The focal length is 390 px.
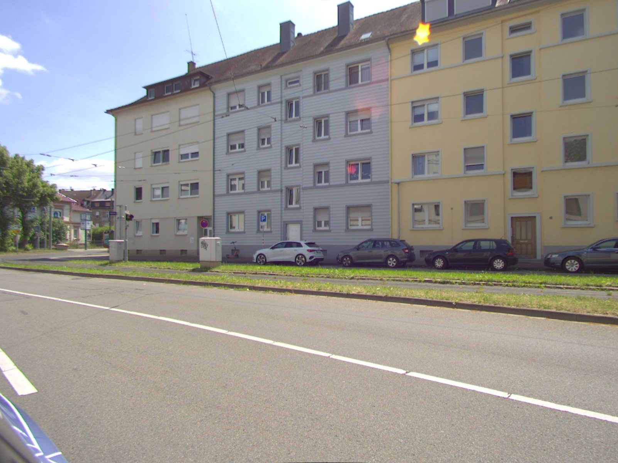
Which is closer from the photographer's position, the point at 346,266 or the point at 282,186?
the point at 346,266

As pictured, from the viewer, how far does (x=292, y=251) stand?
21.7 metres

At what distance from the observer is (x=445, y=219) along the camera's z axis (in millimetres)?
21785

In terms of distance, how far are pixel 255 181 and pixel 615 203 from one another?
21834mm

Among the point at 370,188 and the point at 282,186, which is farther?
the point at 282,186

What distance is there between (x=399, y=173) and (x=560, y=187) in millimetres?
8525

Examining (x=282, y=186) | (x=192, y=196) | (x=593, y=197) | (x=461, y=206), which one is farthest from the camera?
(x=192, y=196)

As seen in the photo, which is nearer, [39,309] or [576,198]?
[39,309]

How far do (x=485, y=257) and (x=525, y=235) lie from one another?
16.5 feet

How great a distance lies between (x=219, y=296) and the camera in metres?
10.2

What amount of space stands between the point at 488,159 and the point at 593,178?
4989mm

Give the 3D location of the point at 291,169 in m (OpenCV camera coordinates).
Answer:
(-1.23, -4.33, 27.58)

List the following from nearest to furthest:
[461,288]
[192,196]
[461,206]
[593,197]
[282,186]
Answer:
[461,288] → [593,197] → [461,206] → [282,186] → [192,196]

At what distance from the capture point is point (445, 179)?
2180cm

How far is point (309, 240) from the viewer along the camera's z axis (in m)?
26.3

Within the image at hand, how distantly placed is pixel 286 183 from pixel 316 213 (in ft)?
10.8

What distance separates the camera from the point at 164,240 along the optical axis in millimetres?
33725

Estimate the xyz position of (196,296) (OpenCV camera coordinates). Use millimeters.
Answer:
(-2958, 1666, 10303)

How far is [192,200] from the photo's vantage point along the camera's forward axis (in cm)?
3227

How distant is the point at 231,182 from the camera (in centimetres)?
3066

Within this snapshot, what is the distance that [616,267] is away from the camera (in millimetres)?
14139

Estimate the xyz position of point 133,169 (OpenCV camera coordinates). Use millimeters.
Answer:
(-16031, -5565, 36065)

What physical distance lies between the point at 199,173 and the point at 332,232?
13062mm
